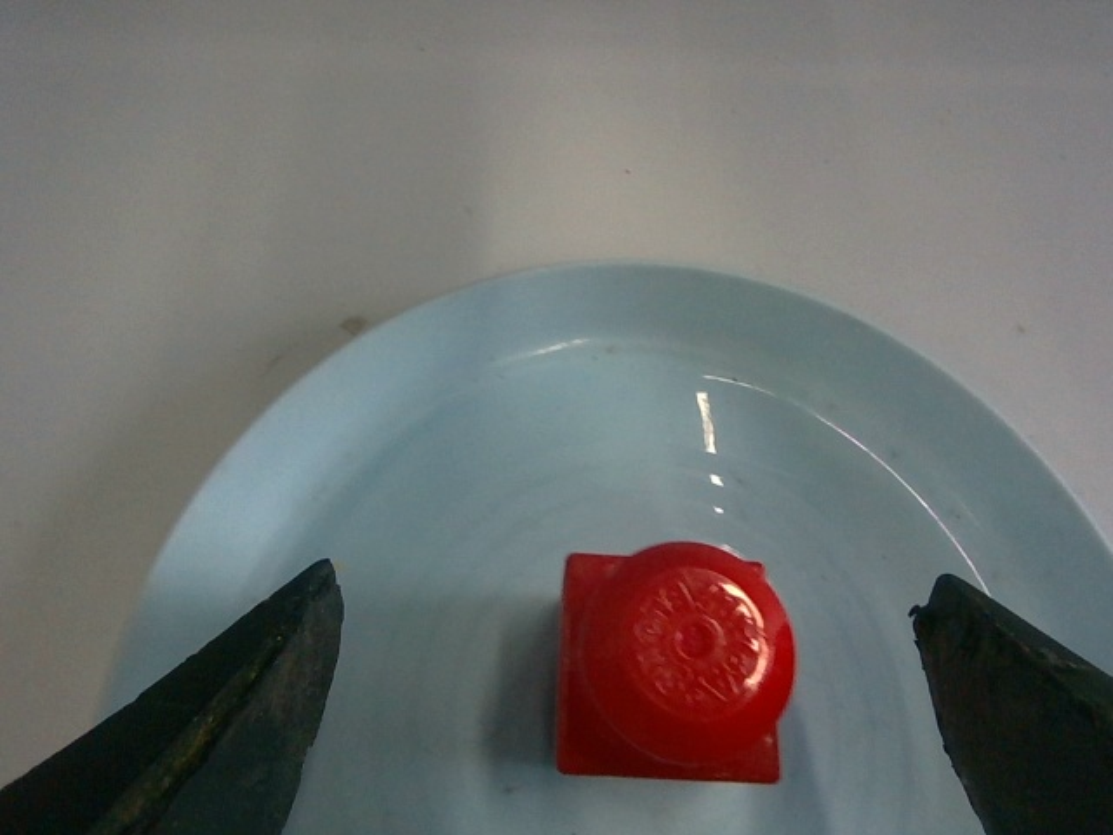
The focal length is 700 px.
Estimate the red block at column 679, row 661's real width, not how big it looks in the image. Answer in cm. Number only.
3
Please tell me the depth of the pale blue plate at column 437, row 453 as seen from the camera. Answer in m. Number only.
0.15
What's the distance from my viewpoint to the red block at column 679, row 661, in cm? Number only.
8
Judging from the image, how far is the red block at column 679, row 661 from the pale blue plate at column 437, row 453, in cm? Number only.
8
